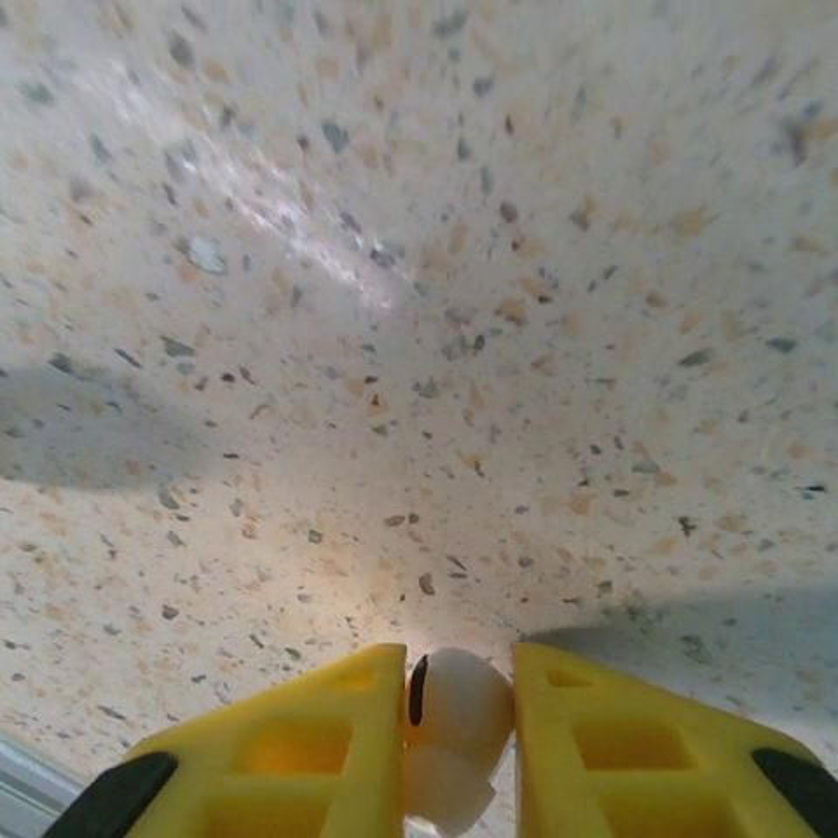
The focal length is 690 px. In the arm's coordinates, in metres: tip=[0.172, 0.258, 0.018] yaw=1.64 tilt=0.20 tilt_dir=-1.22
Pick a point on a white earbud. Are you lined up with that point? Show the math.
White earbud: at (451, 734)
Spot straight below the gripper: (459, 679)
Gap right in the image ~ 0.000 m
Gap up in the image ~ -0.001 m
Image right, in the arm's axes = (cos(yaw), sin(yaw)) = (cos(1.64), sin(1.64)) = (-0.069, 0.998)
Image up, in the arm's axes = (-sin(yaw), cos(yaw)) = (-0.998, -0.069)
Move = gap right * image right + gap up * image up = 0.000 * (-0.069, 0.998) + (-0.001) * (-0.998, -0.069) = (0.001, 0.000) m
New position = tip + move = (0.172, 0.258) + (0.001, 0.000) = (0.173, 0.258) m
Length of the move = sqrt(0.001**2 + 0.000**2) = 0.001 m
Lined up (within 0.02 m)? 0.001 < 0.02, so yes
